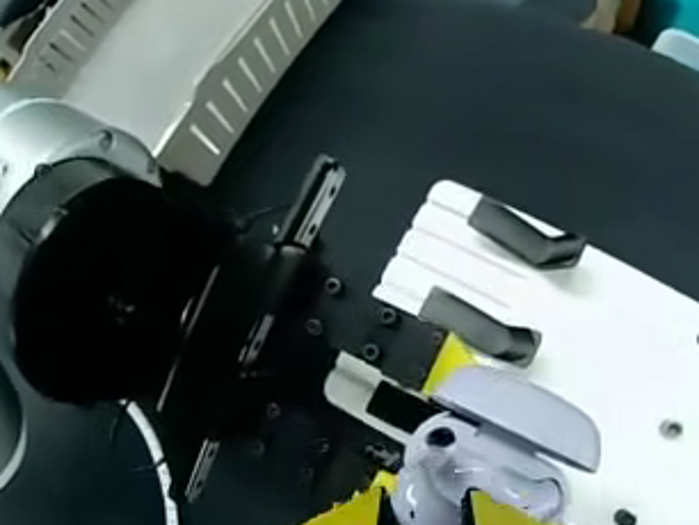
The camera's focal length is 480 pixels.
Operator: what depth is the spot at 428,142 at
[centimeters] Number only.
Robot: 33.0
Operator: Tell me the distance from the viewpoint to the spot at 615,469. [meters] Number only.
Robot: 0.228
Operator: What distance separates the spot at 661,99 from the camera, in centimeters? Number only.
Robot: 29.0
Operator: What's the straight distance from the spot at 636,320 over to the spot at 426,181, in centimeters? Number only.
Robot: 16.4
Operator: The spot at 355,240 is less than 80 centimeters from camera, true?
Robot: yes
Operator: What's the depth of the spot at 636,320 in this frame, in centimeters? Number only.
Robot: 24.8
